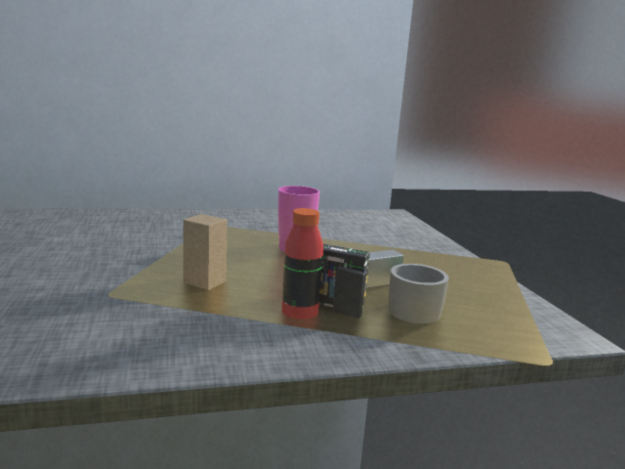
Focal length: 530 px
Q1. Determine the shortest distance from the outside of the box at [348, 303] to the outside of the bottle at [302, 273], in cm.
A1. 1.8

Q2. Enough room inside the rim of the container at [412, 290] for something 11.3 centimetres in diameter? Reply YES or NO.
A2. NO.

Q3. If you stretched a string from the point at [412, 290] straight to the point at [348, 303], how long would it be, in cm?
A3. 7.7

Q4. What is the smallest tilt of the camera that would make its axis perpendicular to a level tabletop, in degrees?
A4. 73

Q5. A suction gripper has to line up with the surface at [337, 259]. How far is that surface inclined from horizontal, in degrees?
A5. 90

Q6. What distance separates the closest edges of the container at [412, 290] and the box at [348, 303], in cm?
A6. 3.7

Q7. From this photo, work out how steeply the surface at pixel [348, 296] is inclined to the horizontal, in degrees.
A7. 90

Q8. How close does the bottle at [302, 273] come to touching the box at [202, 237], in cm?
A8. 10.2

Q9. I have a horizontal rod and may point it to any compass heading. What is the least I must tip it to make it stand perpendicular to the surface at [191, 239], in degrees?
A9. 0

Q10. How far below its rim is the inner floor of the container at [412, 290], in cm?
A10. 4.2

